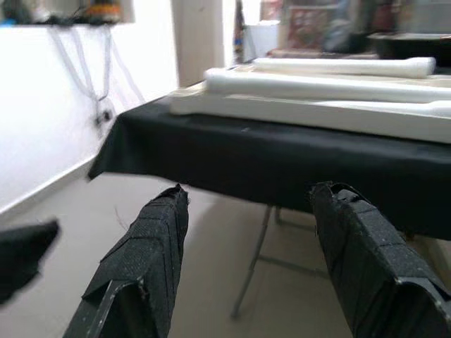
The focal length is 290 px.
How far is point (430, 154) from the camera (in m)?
0.35
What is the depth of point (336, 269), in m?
0.08
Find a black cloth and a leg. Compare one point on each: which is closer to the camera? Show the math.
Black cloth: at (256, 161), depth ≈ 41.3 cm
Leg: at (238, 302), depth ≈ 96.0 cm
Depths: 41.3 < 96.0
Closer to the camera: black cloth
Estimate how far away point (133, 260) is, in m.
0.07
